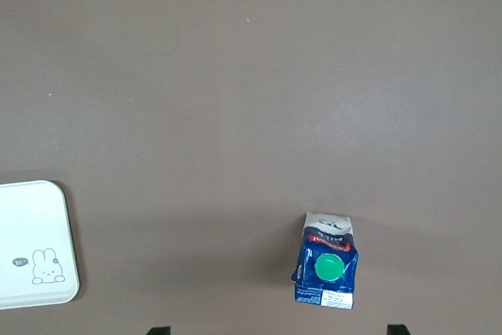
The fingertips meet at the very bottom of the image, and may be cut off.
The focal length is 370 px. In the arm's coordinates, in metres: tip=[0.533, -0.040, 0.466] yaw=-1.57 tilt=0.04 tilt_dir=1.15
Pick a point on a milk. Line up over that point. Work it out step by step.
Milk: at (325, 274)
Going straight down, the gripper lands at: (304, 206)
Offset right in the picture ~ 0.028 m
Offset up in the picture ~ -0.057 m
Picture right, in the arm's axes = (cos(yaw), sin(yaw)) = (cos(-1.57), sin(-1.57)) = (0.001, -1.000)
Picture up, in the arm's axes = (-sin(yaw), cos(yaw)) = (1.000, 0.001)
Move = offset right * picture right + offset up * picture up = 0.028 * (0.001, -1.000) + (-0.057) * (1.000, 0.001) = (-0.057, -0.028) m
Goal = tip + move = (0.533, -0.040) + (-0.057, -0.028) = (0.476, -0.068) m
Distance to move = sqrt((-0.057)**2 + (-0.028)**2) = 0.064 m
Lined up to begin with (within 0.02 m)? 0.064 >= 0.02, so no
